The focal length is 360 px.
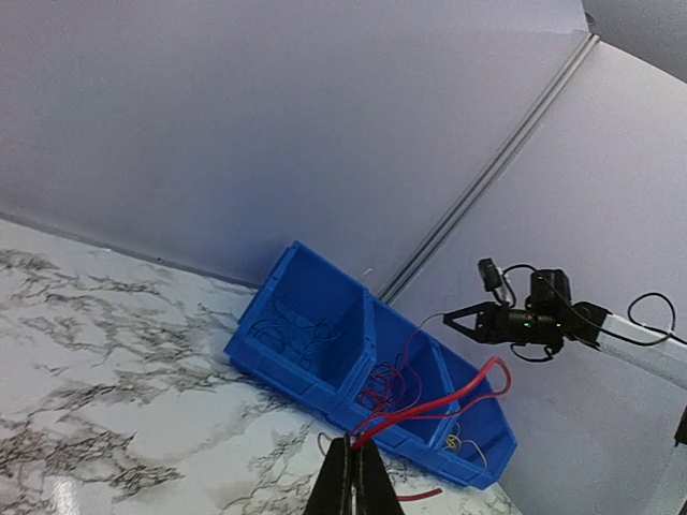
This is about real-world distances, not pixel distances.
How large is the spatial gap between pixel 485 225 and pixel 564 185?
8.14 inches

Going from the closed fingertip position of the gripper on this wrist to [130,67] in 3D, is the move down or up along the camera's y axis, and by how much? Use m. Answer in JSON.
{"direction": "up", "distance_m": 0.284}

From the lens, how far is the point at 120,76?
12.89 inches

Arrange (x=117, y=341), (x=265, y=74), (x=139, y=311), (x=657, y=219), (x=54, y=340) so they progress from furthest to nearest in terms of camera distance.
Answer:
1. (x=657, y=219)
2. (x=265, y=74)
3. (x=139, y=311)
4. (x=117, y=341)
5. (x=54, y=340)

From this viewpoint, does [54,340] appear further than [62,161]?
No

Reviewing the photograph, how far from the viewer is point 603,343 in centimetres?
43.8

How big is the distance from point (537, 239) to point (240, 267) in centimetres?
60.0

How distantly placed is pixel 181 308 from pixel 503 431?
53.3cm

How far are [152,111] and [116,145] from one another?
0.064 meters

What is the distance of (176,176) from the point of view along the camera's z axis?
451 millimetres

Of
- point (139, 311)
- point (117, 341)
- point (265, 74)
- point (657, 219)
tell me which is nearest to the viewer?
point (117, 341)

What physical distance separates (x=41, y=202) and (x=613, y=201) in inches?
38.93

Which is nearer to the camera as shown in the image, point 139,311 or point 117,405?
point 117,405

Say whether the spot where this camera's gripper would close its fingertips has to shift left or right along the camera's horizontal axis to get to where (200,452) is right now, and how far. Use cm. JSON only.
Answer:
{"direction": "left", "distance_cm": 14.5}

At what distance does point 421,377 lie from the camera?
57.5 cm

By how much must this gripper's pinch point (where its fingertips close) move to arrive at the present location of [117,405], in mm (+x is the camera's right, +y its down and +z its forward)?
(-218, 78, 179)

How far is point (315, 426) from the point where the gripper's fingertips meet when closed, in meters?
0.377

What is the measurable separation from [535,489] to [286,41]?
34.85 inches

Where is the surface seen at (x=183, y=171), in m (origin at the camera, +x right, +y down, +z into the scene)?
(-0.231, -0.129, 0.452)

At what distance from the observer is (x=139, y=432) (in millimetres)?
266

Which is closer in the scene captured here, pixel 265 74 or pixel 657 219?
pixel 265 74

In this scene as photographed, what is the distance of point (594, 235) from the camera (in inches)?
24.57

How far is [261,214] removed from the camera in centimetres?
56.9

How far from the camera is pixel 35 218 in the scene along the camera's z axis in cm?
35.5

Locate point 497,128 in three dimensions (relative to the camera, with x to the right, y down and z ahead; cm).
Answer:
(33.0, -30.6, 73.0)

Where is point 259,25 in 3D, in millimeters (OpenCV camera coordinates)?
(-114, -299, 375)

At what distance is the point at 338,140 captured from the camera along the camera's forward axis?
0.553 meters
